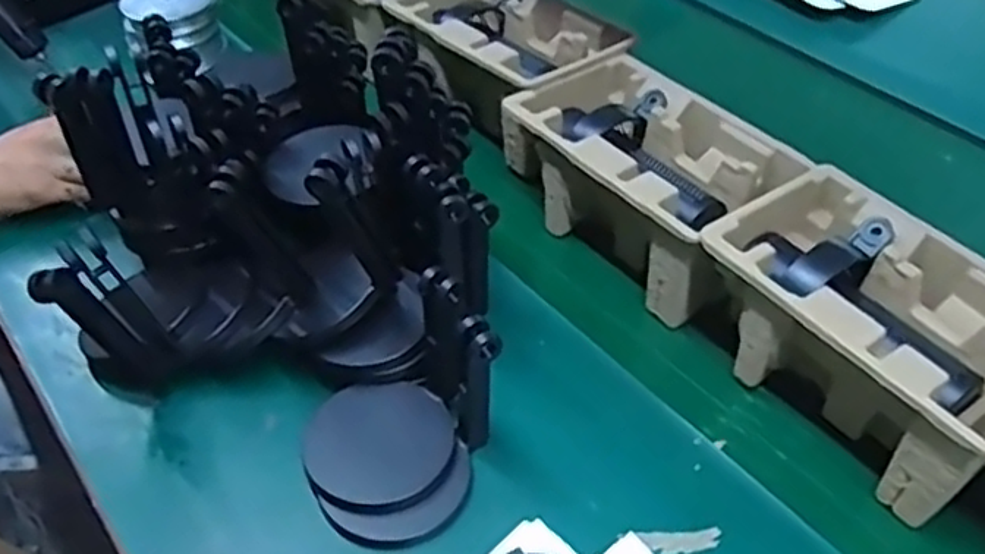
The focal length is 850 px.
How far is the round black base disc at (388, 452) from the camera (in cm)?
56.0
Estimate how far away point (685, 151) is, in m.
0.67
